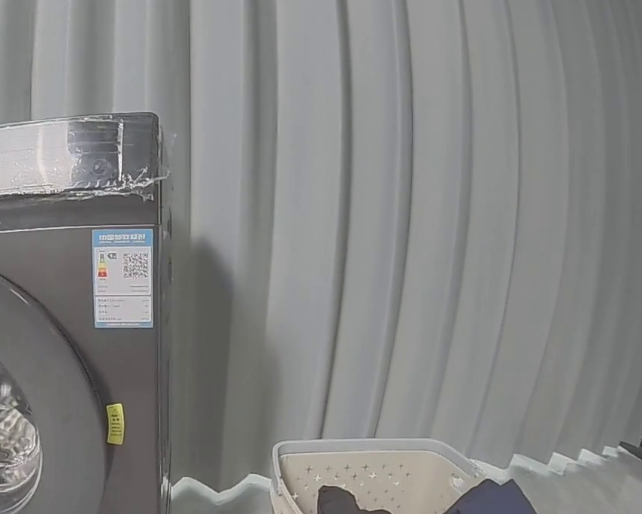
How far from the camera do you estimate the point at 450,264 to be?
1.159 m

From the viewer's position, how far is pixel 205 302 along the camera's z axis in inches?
37.85

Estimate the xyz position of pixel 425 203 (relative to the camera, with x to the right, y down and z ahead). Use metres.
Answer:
(0.297, -0.155, 1.187)

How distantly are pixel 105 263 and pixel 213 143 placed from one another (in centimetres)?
64.8

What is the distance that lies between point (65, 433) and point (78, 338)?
0.112m

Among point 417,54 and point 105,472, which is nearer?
point 105,472

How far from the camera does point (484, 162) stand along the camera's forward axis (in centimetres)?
125.6

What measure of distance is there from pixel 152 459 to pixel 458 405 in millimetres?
1086

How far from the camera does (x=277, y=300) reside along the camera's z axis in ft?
3.476

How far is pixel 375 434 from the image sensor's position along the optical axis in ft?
3.698

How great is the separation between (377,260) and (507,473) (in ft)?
3.149

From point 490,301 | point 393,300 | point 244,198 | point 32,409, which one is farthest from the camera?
point 490,301

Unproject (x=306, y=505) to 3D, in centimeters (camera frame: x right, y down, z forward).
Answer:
(-0.2, 47.5, 67.8)

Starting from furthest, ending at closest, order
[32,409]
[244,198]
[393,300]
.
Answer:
[393,300] > [244,198] > [32,409]

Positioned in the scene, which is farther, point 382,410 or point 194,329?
point 382,410

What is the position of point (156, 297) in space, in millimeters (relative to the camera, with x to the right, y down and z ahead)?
(-175, 39, 403)

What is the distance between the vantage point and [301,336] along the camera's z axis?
1.035 m

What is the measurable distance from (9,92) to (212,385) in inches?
36.06

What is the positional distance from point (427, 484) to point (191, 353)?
2.146ft

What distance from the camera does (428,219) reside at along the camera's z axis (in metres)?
1.185

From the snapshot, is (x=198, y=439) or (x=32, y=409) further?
(x=198, y=439)

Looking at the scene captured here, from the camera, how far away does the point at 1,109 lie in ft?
2.464

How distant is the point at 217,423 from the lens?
0.938m
